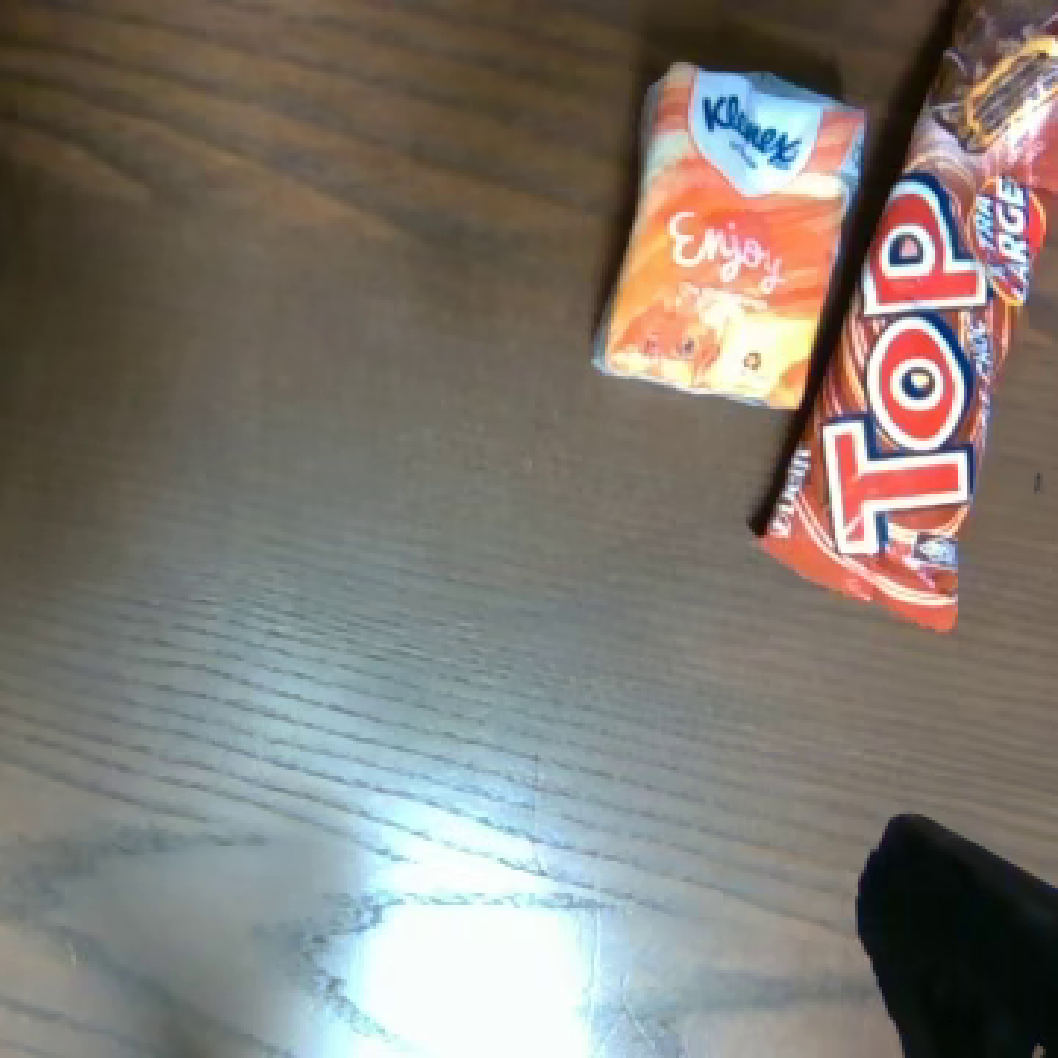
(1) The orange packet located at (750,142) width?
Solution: 5.0 cm.
